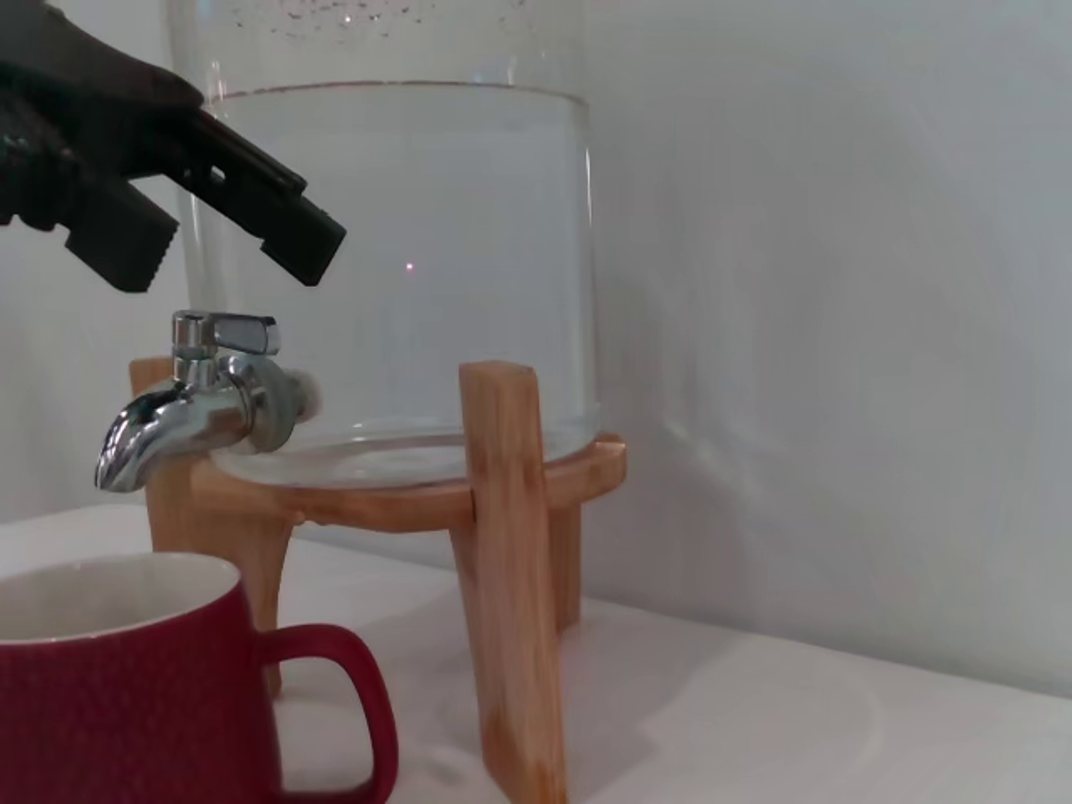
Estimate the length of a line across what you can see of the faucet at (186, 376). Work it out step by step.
Physical size ≈ 4.0 cm
Endpoints: (172, 327), (207, 449)
Size in pixels = √((207 - 172)² + (449 - 327)²) = 127 px
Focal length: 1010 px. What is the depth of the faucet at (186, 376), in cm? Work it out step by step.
Distance = focal length × physical size / size in pixels = 1010 × 4.0 / 127 = 31.8 cm
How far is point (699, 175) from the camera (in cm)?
46.3
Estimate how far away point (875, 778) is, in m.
0.353
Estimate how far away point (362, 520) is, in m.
0.334
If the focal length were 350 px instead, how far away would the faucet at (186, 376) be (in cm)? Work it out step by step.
Distance = focal length × physical size / size in pixels = 350 × 4.0 / 127 = 11.0 cm
